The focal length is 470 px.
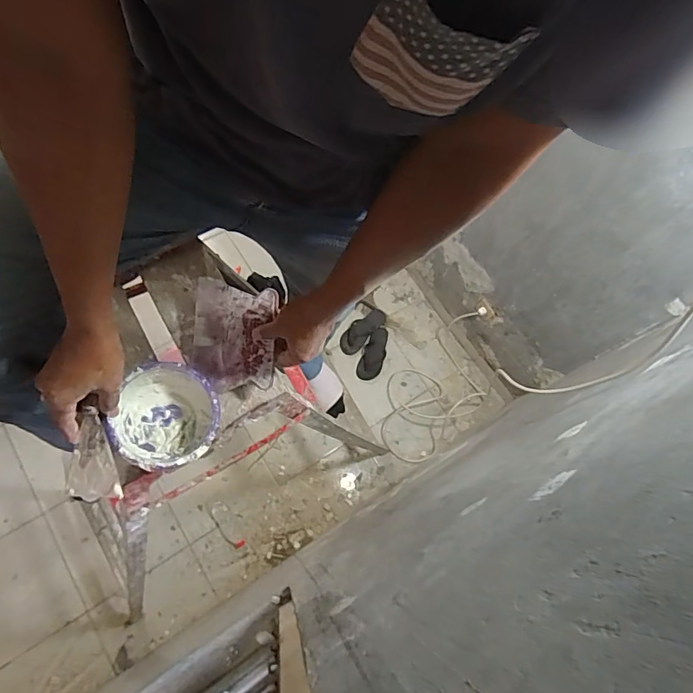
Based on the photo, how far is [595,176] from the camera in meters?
1.251

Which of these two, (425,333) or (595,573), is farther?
(425,333)

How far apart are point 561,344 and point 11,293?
1.670 m

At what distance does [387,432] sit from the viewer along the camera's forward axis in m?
2.113

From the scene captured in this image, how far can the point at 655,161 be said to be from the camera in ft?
3.620

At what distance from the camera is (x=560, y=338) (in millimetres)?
1695

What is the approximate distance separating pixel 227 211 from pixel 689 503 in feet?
1.540

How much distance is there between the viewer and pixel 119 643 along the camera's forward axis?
1694 millimetres

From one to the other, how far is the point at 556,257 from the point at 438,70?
53.43 inches

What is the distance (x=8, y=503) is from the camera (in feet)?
5.895

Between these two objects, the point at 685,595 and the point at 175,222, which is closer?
the point at 685,595

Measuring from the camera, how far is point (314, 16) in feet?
0.886

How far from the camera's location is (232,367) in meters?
0.648

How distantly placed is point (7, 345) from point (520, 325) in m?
1.690

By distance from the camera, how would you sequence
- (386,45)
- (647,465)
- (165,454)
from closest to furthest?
(386,45), (647,465), (165,454)

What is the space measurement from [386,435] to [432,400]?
0.267 metres

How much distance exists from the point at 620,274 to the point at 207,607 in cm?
180.4

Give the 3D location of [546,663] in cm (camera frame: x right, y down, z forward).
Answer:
(10.3, 16.3, 24.0)

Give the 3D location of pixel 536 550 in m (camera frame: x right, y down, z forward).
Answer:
(0.157, 0.169, 0.388)

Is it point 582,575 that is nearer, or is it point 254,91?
point 582,575

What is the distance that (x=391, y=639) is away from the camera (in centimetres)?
40.1

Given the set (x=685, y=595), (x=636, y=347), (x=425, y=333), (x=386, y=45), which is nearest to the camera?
(x=685, y=595)

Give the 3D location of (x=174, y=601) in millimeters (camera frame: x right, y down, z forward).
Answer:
(-648, 960, 1764)
